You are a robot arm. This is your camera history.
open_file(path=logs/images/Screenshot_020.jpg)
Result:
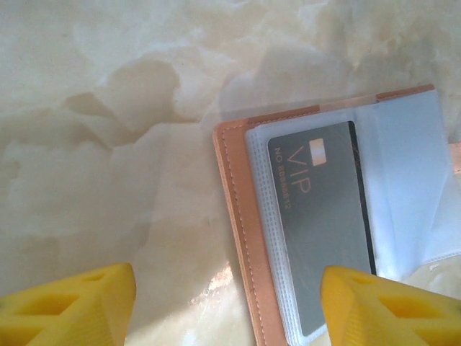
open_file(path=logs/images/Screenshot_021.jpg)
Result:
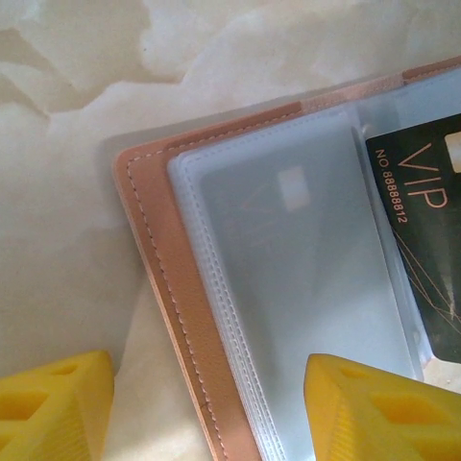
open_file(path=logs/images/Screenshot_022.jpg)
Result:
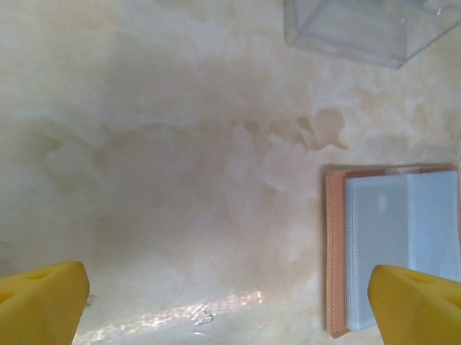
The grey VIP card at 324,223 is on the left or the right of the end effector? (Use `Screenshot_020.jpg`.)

right

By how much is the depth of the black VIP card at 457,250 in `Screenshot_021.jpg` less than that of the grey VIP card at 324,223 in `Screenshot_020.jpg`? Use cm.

2.3 cm

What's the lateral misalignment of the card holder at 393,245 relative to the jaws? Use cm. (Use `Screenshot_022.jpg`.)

11.2 cm to the right

